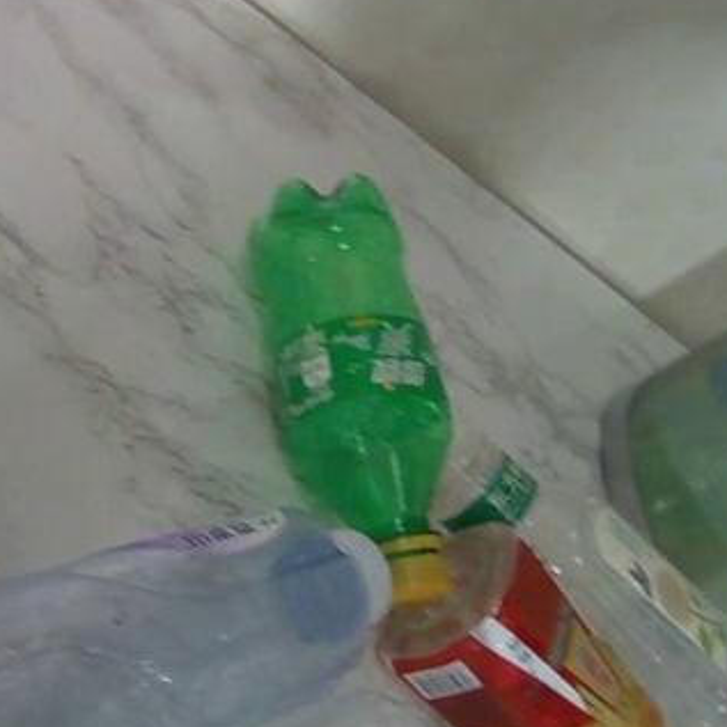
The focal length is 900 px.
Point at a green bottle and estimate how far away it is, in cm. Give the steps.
Location: (356, 372)
Edge pixels: (315, 190), (403, 601)
Size in pixels = √((403 − 315)² + (601 − 190)²) = 420 px
Real size ≈ 15.3 cm
Distance = focal length × real size / size in pixels = 900 × 15.3 / 420 = 32.8 cm
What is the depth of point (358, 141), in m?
0.50
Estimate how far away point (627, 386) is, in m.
0.56
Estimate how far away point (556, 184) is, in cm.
59.5
